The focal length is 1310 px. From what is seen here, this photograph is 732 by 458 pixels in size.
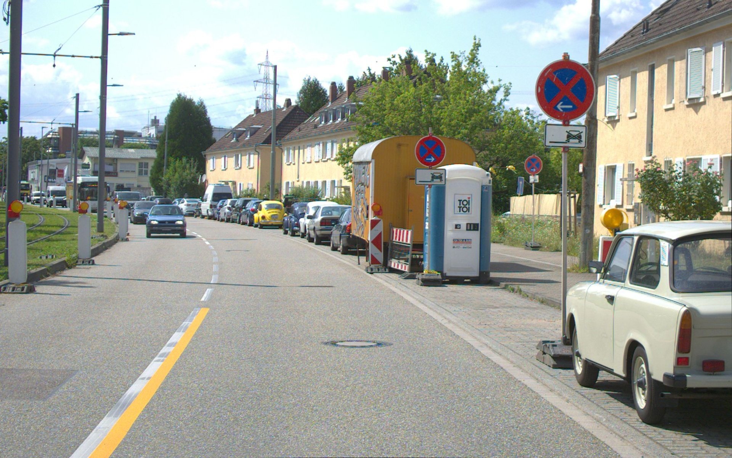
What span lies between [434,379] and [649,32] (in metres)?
34.0

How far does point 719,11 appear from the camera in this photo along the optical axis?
36046 mm

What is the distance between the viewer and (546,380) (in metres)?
11.8

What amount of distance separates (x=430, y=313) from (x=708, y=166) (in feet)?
51.7

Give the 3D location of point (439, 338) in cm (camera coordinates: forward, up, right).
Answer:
(1538, -133, 89)

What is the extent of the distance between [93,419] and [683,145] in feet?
99.5

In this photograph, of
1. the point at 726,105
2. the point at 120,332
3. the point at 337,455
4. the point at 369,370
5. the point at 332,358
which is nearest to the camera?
the point at 337,455

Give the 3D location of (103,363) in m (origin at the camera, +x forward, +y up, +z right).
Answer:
(12.56, -1.33, -2.49)

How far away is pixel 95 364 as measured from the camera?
41.4 ft

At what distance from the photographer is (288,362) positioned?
12.8m

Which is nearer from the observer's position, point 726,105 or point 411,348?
point 411,348

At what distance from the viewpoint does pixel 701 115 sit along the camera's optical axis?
35.9m

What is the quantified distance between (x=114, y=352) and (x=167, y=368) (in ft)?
4.81

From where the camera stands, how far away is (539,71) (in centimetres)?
1250

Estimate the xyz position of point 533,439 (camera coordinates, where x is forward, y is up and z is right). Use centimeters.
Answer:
(875, -143, 114)

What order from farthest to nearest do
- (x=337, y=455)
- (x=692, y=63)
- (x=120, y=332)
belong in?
1. (x=692, y=63)
2. (x=120, y=332)
3. (x=337, y=455)

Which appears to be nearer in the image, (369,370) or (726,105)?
(369,370)

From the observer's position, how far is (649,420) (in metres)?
9.42

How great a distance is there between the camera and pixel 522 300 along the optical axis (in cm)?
2145

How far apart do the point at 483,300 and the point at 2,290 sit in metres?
7.83

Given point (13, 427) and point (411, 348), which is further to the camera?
point (411, 348)

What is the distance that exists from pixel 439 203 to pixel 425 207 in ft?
14.1

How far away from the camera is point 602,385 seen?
11025 mm
